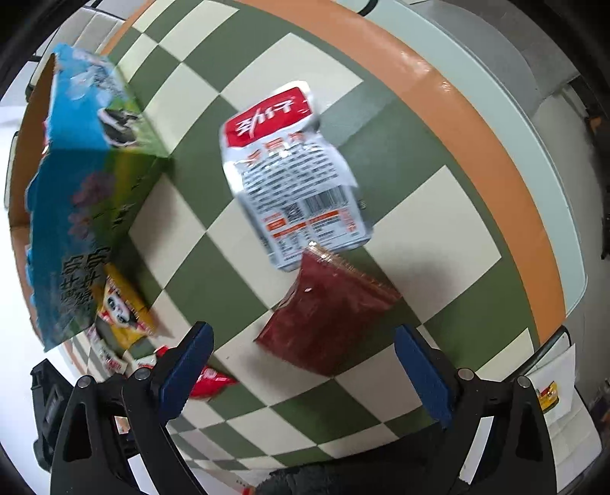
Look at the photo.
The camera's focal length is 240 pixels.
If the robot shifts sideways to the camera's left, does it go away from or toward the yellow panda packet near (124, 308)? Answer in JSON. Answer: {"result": "toward"}
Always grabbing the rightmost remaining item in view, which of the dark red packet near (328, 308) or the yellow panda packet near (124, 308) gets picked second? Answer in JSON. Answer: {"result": "the yellow panda packet"}
